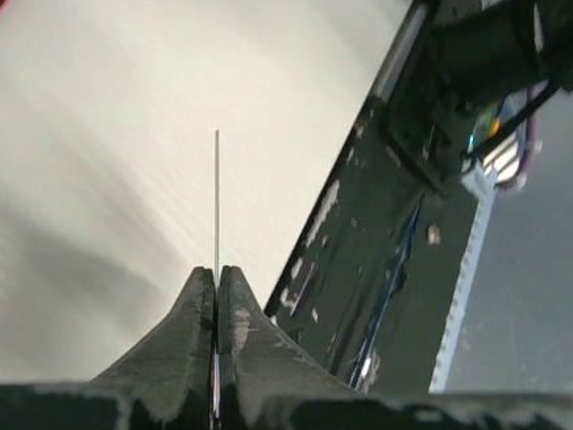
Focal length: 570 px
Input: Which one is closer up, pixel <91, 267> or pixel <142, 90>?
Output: Pixel <91, 267>
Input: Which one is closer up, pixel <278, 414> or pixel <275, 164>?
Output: Pixel <278, 414>
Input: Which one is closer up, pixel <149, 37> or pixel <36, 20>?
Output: Pixel <36, 20>
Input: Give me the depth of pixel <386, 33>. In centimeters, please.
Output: 39.2 centimetres
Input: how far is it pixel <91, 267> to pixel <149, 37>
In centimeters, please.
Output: 11.2 centimetres
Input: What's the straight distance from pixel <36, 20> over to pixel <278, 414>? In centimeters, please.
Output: 23.1 centimetres
